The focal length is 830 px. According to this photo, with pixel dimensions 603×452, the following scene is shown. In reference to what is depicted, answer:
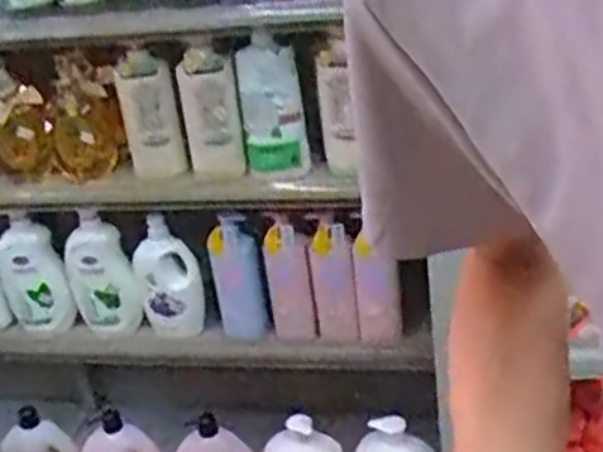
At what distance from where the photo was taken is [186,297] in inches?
55.96

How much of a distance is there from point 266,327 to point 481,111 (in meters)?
1.10

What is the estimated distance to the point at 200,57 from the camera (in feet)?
4.03

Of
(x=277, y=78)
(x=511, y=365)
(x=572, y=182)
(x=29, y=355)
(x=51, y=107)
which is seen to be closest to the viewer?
(x=572, y=182)

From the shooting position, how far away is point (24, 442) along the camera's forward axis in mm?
1538

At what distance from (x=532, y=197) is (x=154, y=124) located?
100.2 centimetres

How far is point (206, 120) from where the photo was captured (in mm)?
1261

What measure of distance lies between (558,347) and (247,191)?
34.94 inches

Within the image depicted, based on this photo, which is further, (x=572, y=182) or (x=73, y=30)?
(x=73, y=30)

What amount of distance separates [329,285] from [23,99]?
0.57 m

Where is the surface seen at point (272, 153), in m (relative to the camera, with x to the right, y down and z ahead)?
(-0.043, -0.109, 1.250)

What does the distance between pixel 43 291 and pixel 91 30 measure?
0.50 metres

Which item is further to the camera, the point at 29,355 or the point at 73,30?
the point at 29,355

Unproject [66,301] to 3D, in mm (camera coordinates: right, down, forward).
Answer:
(-423, 135, 1509)

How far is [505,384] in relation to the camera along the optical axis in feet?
1.64

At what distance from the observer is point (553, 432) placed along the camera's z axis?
1.624ft

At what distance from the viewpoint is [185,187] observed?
52.45 inches

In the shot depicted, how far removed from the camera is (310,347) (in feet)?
4.66

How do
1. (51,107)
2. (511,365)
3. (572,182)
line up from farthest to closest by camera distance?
(51,107), (511,365), (572,182)

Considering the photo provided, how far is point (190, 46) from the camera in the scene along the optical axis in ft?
4.01

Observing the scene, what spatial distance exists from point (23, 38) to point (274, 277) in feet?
1.80

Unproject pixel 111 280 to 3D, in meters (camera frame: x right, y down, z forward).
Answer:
(-0.330, 0.096, 1.460)

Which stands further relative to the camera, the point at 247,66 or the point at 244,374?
the point at 244,374
